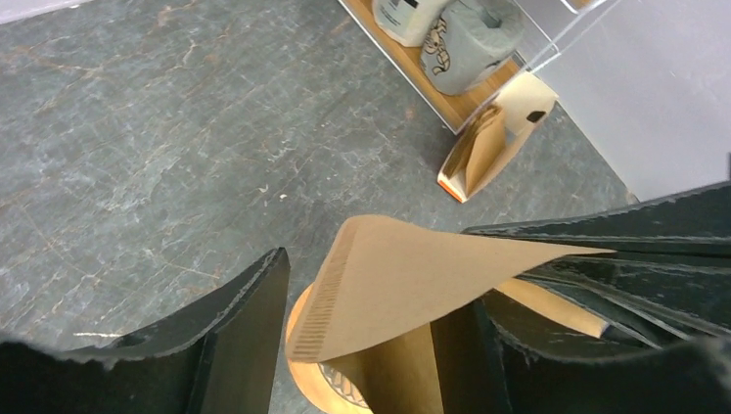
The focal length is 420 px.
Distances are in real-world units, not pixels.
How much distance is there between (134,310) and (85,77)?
0.945 feet

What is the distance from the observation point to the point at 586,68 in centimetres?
69.0

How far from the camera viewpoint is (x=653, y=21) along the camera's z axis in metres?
0.590

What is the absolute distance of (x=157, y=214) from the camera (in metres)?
0.470

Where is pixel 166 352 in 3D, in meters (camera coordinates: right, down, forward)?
(-0.029, 0.022, 0.062)

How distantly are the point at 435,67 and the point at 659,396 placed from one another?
0.614 m

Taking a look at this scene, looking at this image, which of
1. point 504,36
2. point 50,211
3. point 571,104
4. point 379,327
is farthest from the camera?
point 571,104

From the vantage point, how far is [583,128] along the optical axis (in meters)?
0.743

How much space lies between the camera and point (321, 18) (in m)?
0.635

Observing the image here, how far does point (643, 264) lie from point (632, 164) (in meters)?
0.730

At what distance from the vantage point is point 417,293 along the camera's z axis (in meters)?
0.092

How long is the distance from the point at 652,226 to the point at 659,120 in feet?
2.240

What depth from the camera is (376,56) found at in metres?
0.642

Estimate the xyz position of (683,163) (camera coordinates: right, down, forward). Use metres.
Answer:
(0.496, -0.067, 0.658)

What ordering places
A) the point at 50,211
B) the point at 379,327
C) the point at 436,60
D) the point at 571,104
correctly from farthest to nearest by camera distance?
the point at 571,104, the point at 436,60, the point at 50,211, the point at 379,327

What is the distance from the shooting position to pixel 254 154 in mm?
529

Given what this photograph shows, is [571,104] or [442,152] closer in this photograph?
[442,152]

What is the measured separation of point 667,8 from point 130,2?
0.722 metres

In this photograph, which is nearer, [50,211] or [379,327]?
[379,327]

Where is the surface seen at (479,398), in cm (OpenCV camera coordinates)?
(2.3, 3.9, 8.6)

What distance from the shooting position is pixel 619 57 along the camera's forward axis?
645mm

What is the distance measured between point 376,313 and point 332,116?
1.699 ft

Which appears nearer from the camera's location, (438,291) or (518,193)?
(438,291)
